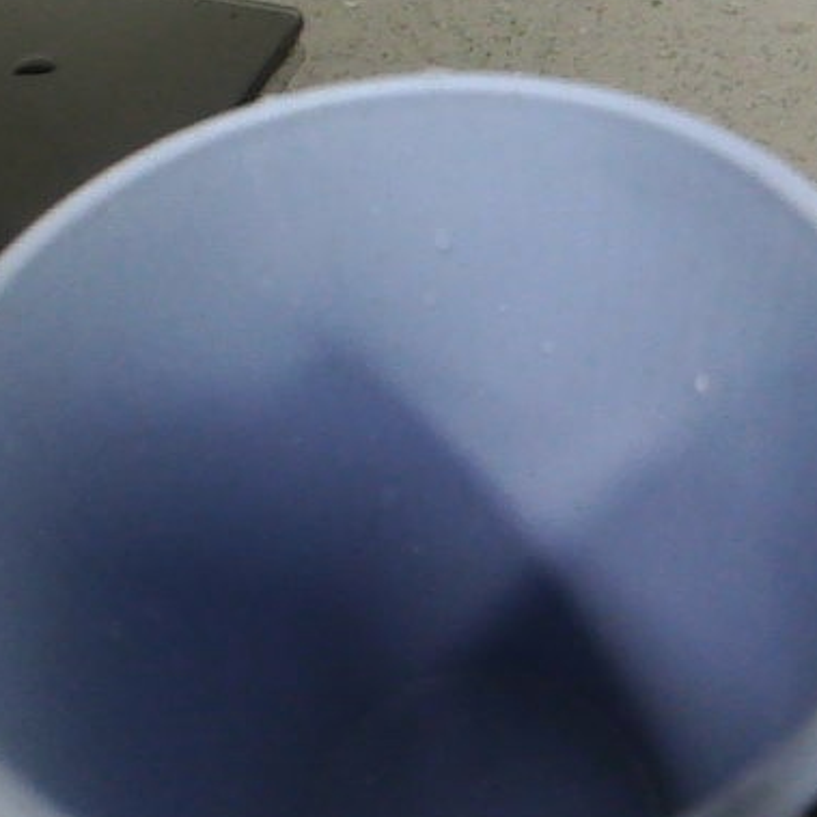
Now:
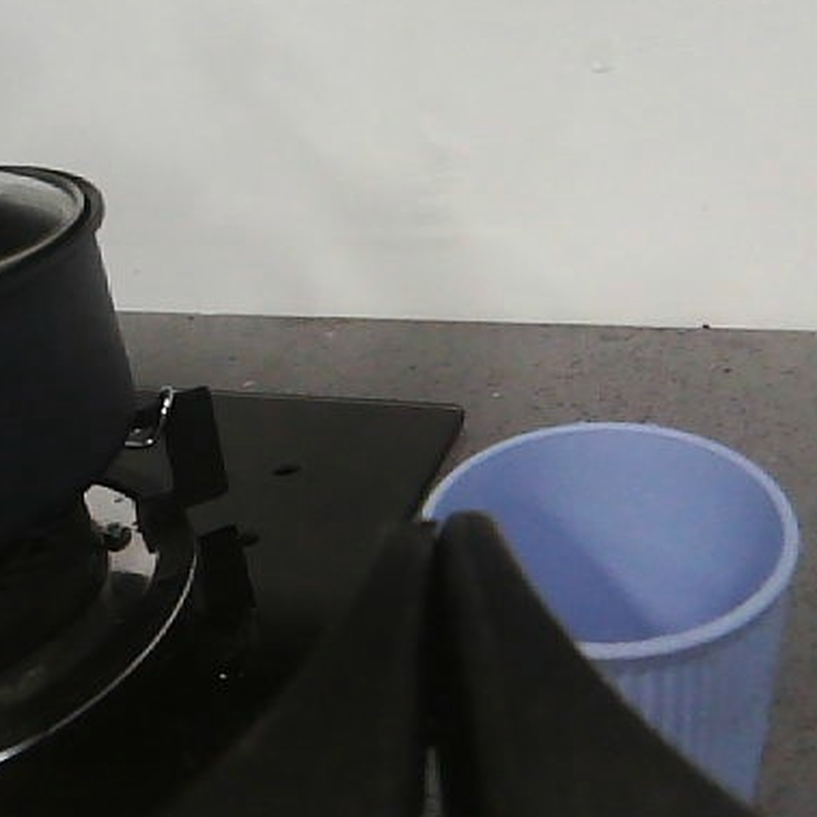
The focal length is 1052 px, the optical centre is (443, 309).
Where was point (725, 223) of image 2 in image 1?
out of view
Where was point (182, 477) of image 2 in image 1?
out of view
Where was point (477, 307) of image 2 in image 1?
out of view
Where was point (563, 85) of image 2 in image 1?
out of view
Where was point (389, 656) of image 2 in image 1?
on the gripper
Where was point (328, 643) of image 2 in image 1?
on the gripper
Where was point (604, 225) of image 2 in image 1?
out of view
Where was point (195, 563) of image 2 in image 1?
out of view
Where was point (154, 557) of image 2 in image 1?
out of view
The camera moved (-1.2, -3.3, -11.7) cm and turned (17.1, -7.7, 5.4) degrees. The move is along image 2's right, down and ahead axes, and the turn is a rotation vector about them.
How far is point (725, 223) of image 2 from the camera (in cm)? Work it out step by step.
Same point in image 1: out of view, so can't triangulate
Depth ≈ 51.8 cm
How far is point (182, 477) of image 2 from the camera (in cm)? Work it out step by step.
Same point in image 1: out of view, so can't triangulate
Depth ≈ 41.3 cm
